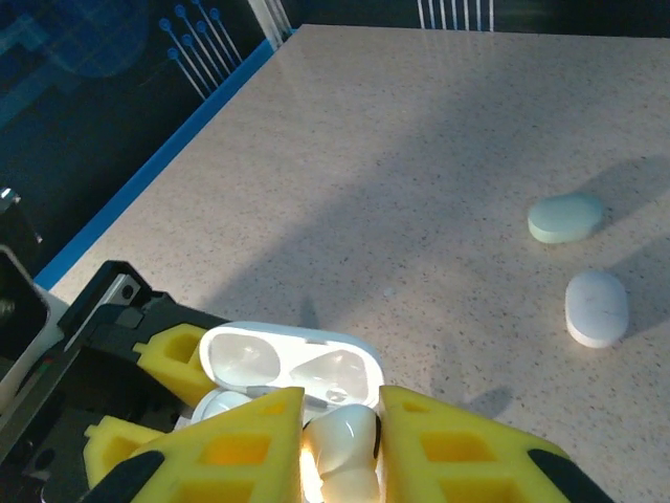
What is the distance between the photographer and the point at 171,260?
21.25 inches

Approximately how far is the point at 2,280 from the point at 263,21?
82.1 cm

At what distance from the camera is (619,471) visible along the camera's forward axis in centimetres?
27.3

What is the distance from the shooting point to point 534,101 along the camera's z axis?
478mm

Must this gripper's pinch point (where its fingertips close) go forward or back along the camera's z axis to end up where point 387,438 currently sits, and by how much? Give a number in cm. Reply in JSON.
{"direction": "back", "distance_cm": 1.9}

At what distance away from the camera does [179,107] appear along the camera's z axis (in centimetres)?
73.2

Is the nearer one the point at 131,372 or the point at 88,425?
the point at 88,425

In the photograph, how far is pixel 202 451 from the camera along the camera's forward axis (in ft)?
0.22

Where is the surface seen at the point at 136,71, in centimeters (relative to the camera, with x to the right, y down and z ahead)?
(-32.3, -29.7, 65.6)

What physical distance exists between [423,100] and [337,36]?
269 millimetres

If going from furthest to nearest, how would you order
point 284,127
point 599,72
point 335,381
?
point 284,127
point 599,72
point 335,381

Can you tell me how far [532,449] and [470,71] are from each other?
1.882ft

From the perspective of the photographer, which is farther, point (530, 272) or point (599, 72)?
point (599, 72)

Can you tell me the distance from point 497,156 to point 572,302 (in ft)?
0.65

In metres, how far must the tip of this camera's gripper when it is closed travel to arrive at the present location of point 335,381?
0.03

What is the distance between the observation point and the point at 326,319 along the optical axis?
1.352ft

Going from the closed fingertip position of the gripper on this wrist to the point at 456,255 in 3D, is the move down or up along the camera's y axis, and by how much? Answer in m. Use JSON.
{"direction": "up", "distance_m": 0.035}

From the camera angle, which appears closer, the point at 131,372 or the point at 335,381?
the point at 335,381

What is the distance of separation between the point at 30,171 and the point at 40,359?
1.925ft

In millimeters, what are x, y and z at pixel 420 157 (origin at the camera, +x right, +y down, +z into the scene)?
(100, -117, 489)

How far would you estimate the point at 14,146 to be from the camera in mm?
567

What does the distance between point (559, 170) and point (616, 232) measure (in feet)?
0.29

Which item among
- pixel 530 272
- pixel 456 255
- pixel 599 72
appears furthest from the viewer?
pixel 599 72

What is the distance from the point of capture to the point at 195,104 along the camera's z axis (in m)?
0.75

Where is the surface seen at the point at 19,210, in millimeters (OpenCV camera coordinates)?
(-93, -13, 118)

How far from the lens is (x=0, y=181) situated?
569 millimetres

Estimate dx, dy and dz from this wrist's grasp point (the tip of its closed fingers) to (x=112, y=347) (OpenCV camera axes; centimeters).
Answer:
(-7.9, -0.3, 4.8)
